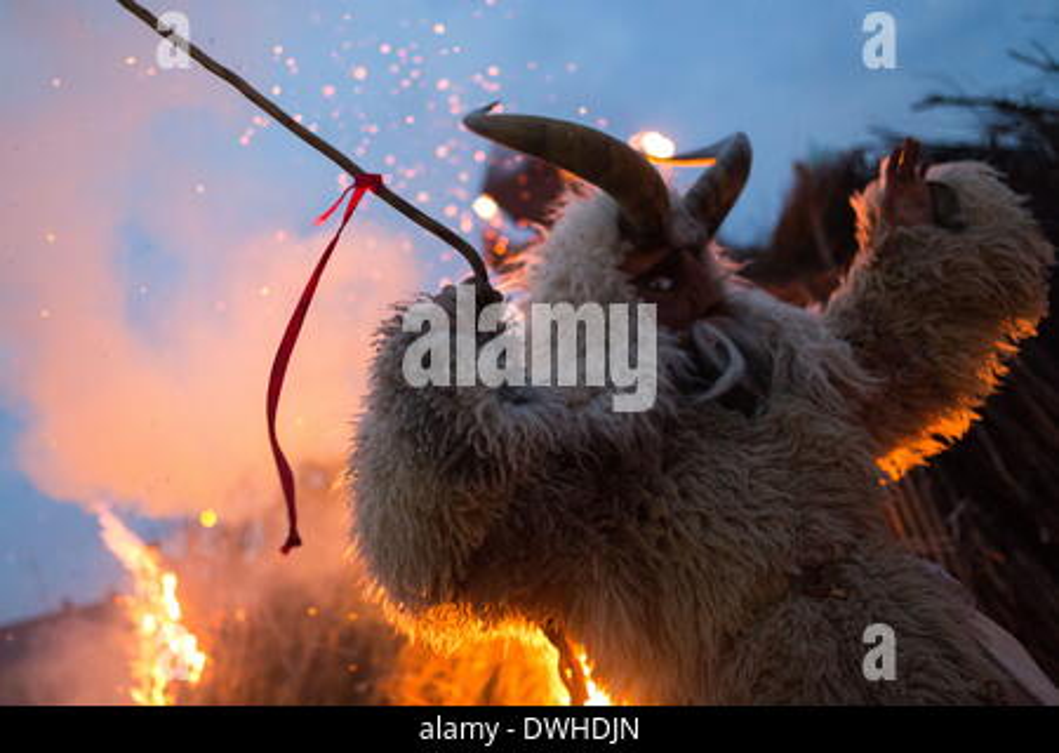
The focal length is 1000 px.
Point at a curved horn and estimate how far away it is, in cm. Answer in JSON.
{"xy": [584, 161], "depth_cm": 145.8}
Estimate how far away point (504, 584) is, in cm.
146.3
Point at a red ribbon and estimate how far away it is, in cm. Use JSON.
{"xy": [292, 337], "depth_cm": 135.9}
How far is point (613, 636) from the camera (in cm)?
144.4
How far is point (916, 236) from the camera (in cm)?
171.4
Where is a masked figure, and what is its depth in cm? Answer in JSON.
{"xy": [718, 443], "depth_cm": 156.5}
